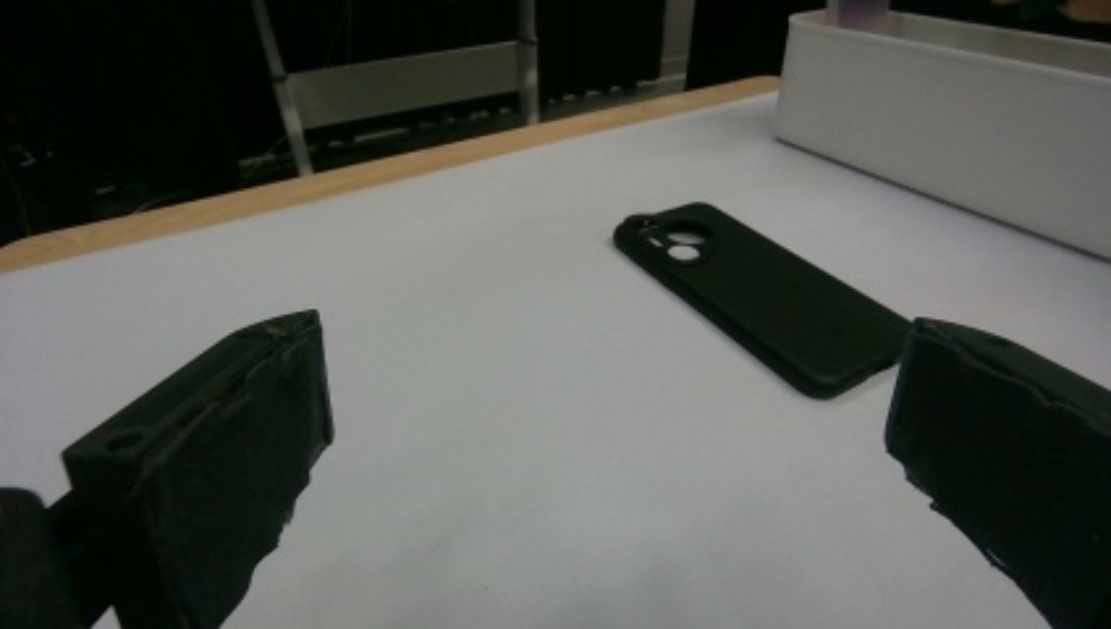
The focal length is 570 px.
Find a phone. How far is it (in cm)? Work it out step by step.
Pixel: (761, 297)
Opposite edges: (625, 222), (881, 371)
Apparent span = √((881 - 625)² + (371 - 222)²) = 296 px
True span ≈ 16.0 cm
Depth = focal length × true span / apparent span = 570 × 16.0 / 296 = 30.8 cm
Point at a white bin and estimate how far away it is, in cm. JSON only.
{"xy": [944, 119], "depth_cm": 37.1}
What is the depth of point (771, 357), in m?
0.259
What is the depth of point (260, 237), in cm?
35.6
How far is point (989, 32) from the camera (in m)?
0.407
